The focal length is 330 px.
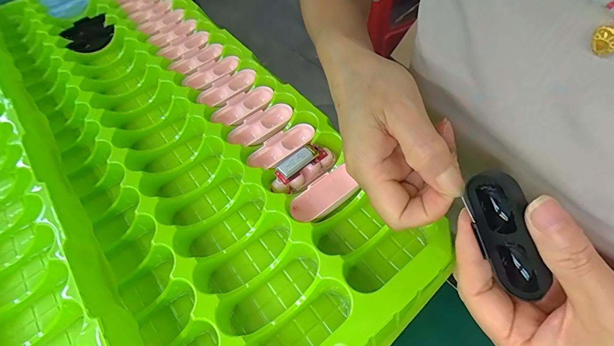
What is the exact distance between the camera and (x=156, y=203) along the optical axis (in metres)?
0.24

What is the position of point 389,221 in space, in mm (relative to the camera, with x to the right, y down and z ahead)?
(46, 27, 184)

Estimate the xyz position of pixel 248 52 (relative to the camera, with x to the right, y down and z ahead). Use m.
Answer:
(-0.057, -0.119, 0.325)

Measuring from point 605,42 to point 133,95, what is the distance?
1.183 feet

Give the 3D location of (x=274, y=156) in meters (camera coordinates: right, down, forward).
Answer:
(-0.027, -0.013, 0.274)

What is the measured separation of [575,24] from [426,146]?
90 mm

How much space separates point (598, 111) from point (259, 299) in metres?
0.22

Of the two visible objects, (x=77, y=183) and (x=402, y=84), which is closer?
(x=402, y=84)

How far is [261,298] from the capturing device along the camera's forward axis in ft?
0.74

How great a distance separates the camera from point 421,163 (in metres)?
0.17

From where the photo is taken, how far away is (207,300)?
0.663 feet

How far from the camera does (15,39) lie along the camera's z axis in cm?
39.1

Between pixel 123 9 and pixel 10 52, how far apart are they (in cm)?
13.3

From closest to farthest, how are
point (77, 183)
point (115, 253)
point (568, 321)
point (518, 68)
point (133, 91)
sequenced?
point (568, 321) < point (518, 68) < point (115, 253) < point (77, 183) < point (133, 91)

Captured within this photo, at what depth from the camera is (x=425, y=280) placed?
196mm

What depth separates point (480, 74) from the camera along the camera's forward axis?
203 mm

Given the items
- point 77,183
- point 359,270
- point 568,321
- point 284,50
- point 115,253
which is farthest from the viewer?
point 284,50

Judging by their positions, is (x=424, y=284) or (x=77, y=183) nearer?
(x=424, y=284)

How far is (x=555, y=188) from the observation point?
17.7cm

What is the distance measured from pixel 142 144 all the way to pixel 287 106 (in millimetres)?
140

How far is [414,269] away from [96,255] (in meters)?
0.21

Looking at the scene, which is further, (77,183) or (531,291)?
(77,183)

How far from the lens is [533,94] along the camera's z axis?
17.8cm
